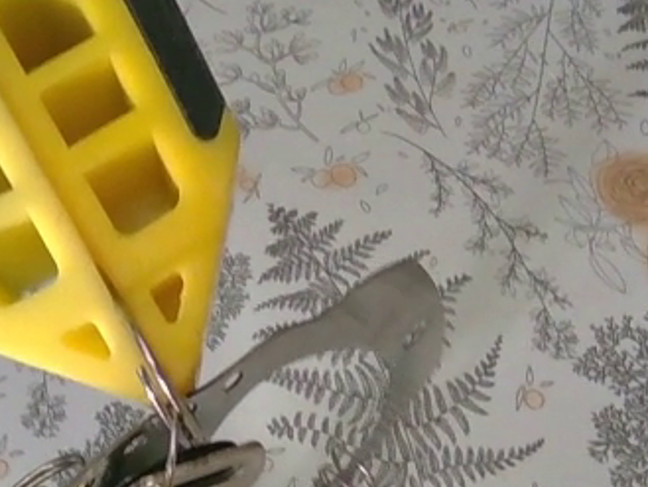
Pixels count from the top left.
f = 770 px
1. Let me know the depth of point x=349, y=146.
I'd say 36.5 centimetres.
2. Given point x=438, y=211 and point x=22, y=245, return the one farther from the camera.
point x=438, y=211
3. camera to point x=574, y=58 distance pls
The depth is 40.3 centimetres.
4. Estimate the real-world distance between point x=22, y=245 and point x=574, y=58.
35.7 centimetres
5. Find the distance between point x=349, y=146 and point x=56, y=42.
It's about 27.0 centimetres.
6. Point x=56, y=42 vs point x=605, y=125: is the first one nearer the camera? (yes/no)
Yes.
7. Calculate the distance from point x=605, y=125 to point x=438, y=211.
Somewhere around 9.6 centimetres.
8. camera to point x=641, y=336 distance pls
The camera is 32.0 centimetres from point x=641, y=336.
